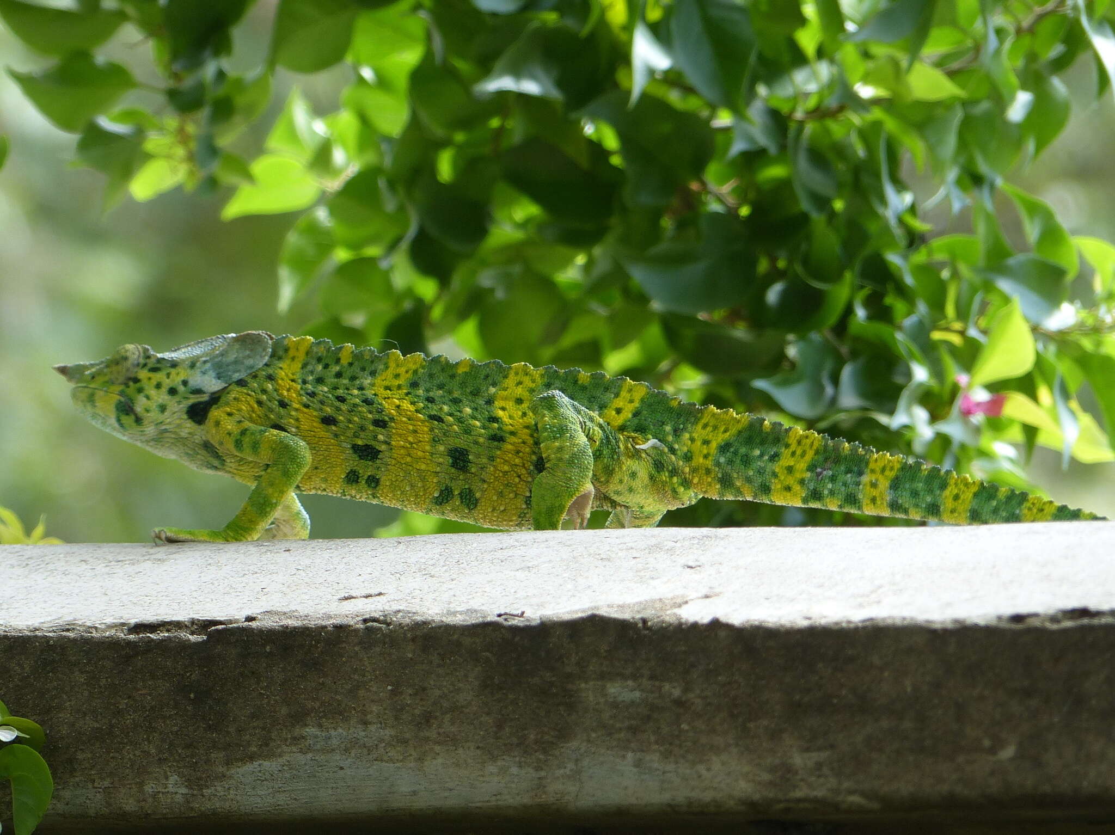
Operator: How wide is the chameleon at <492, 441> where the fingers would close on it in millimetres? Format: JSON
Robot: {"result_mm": 51}
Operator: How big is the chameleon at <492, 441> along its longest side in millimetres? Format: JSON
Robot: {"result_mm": 330}
